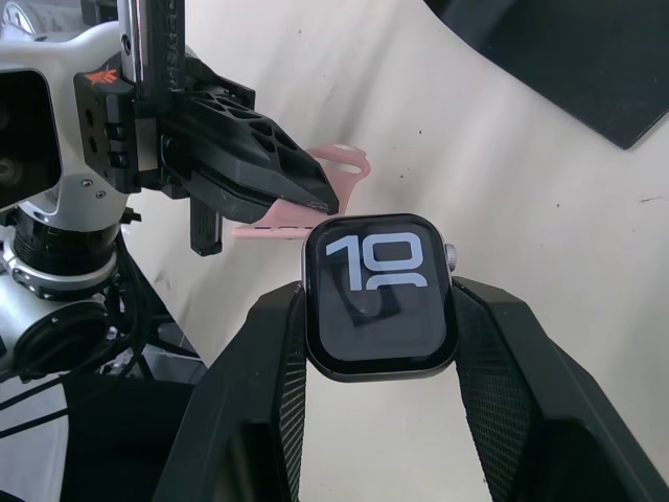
1. How far does the camera sit from the spot at pixel (x=389, y=189)? Answer in a sentence.
The spot at pixel (x=389, y=189) is at a depth of 241 mm.
2. Can you tell how far the spot at pixel (x=295, y=186) is from the camera? Answer in a sentence.
The range from the camera to the spot at pixel (x=295, y=186) is 115 mm.
3. How far apart, point to point, are the spot at pixel (x=436, y=236) and the spot at pixel (x=613, y=200)? Answer in a sentence.
The distance separating the spot at pixel (x=436, y=236) and the spot at pixel (x=613, y=200) is roughly 104 mm.
